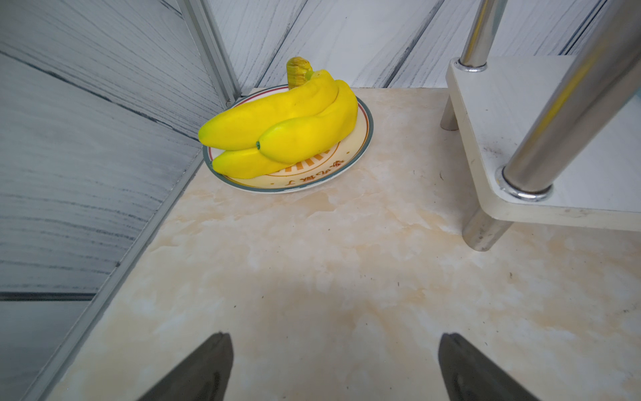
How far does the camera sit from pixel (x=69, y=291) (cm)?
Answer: 21.4
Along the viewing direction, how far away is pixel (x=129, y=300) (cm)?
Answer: 18.3
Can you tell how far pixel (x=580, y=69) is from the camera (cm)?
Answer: 9.6
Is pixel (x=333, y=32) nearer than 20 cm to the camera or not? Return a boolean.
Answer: false
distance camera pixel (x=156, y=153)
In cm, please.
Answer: 29.2
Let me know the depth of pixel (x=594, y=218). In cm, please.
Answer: 12.8
